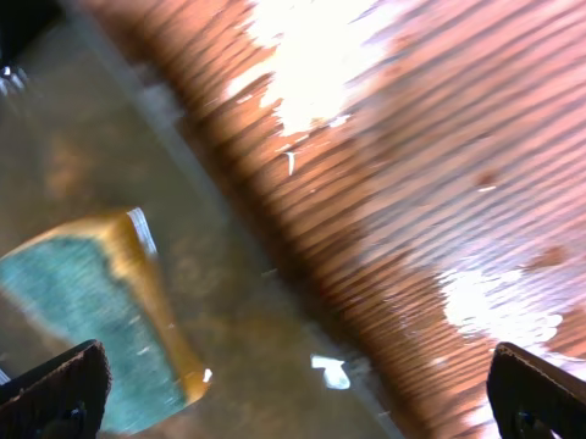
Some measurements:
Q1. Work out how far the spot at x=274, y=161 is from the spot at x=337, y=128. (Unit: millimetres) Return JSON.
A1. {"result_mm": 28}

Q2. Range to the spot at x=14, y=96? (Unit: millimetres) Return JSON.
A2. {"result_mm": 158}

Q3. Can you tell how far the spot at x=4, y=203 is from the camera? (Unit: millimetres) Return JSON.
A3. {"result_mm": 176}

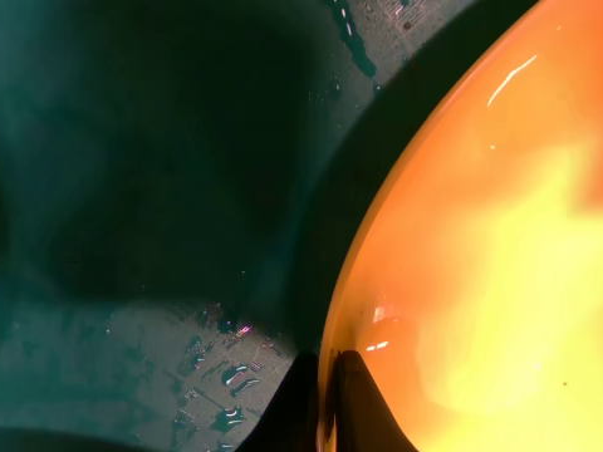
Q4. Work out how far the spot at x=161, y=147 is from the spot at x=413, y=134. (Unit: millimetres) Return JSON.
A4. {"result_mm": 50}

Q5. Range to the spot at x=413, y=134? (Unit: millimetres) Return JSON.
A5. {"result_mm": 81}

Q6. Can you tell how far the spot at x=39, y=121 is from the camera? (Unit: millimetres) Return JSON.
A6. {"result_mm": 78}

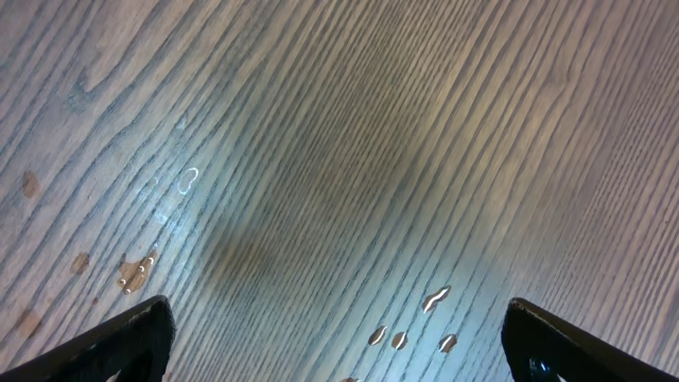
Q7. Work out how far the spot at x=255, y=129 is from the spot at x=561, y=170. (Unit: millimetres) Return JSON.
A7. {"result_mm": 182}

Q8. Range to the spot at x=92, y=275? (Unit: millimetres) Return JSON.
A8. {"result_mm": 166}

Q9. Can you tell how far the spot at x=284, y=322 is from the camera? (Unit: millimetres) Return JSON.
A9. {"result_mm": 181}

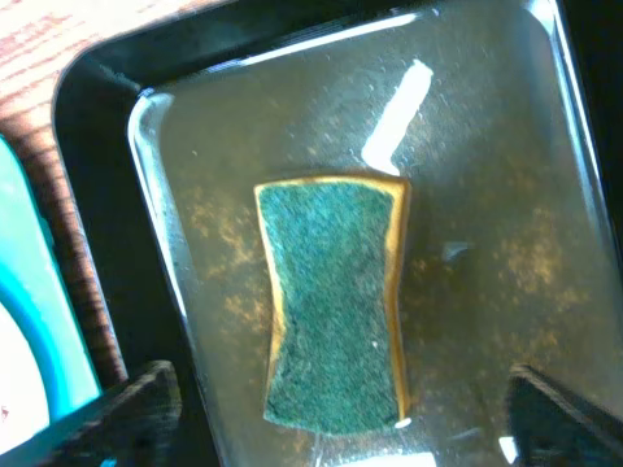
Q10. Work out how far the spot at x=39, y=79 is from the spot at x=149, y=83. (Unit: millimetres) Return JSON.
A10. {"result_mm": 59}

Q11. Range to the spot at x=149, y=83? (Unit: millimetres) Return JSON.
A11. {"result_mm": 173}

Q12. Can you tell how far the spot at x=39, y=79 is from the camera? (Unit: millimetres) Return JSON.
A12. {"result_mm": 193}

